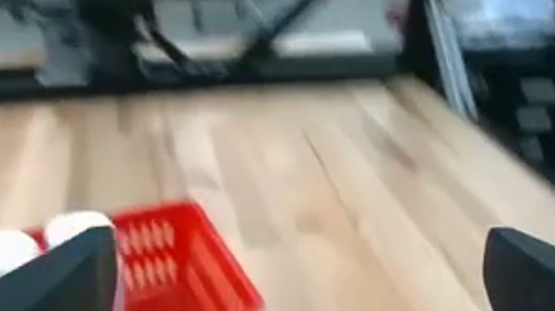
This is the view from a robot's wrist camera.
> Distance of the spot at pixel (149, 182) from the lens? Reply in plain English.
In this image, the depth of the spot at pixel (149, 182) is roughly 0.629 meters.
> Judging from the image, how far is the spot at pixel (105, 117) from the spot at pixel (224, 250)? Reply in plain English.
Measured point to point, the spot at pixel (105, 117) and the spot at pixel (224, 250) are 0.424 meters apart.
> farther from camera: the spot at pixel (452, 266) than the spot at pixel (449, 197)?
No.
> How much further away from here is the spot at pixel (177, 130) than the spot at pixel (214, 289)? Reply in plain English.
With the spot at pixel (214, 289) set to zero depth, the spot at pixel (177, 130) sits at 0.337 meters.
